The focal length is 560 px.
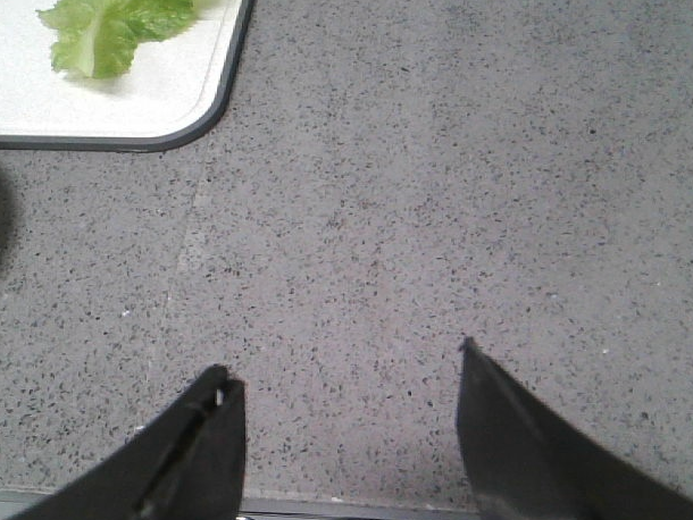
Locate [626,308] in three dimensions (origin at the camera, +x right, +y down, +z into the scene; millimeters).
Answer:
(137, 24, 280)

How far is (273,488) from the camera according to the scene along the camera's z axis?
0.806 ft

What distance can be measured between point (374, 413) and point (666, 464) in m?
0.125

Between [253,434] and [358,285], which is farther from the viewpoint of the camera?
[358,285]

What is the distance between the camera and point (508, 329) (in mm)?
277

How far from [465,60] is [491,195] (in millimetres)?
114

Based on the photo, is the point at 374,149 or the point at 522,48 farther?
the point at 522,48

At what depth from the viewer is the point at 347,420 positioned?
0.848 ft

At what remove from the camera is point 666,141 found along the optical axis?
1.092ft

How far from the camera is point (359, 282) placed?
0.295m

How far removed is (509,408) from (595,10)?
0.396 m

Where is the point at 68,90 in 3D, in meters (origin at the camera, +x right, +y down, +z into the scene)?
(-0.186, -0.114, 0.373)

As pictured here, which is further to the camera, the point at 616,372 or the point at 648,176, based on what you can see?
the point at 648,176

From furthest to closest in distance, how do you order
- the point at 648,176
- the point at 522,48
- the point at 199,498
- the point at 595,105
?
the point at 522,48 > the point at 595,105 > the point at 648,176 > the point at 199,498

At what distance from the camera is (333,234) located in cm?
31.1

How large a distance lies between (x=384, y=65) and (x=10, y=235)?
256 mm

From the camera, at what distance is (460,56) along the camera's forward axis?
0.380 meters

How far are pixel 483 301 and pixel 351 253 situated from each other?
2.88 inches

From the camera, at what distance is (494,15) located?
40.0cm

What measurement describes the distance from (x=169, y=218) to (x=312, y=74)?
0.464 feet

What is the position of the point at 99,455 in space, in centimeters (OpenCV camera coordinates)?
(-11.2, 8.9, 25.6)

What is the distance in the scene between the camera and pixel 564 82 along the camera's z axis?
362 millimetres

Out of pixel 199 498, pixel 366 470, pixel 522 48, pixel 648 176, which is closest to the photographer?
pixel 199 498
